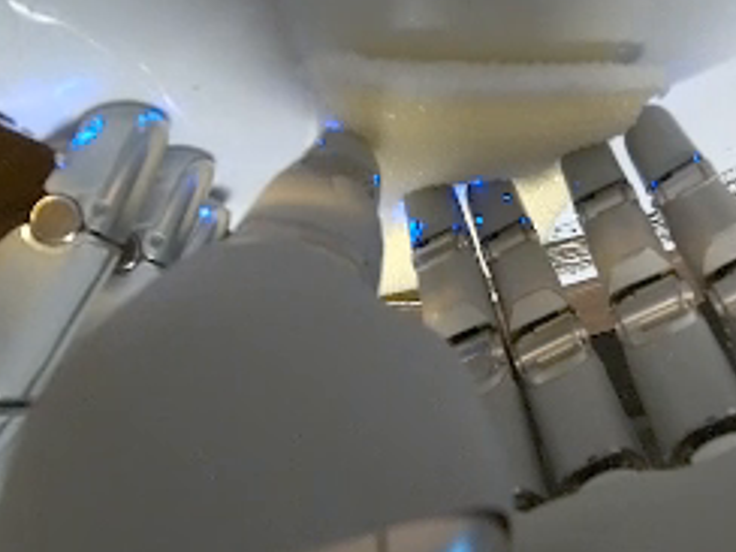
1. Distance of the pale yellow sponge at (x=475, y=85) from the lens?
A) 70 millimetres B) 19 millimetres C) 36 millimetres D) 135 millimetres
D
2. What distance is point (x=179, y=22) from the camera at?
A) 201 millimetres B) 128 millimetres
B
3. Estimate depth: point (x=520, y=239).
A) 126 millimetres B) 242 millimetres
A
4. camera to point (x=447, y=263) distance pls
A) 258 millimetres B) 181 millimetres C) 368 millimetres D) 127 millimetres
D
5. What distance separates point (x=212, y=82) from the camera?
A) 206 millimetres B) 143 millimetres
B
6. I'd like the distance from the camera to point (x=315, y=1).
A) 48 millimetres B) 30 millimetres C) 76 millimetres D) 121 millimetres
D
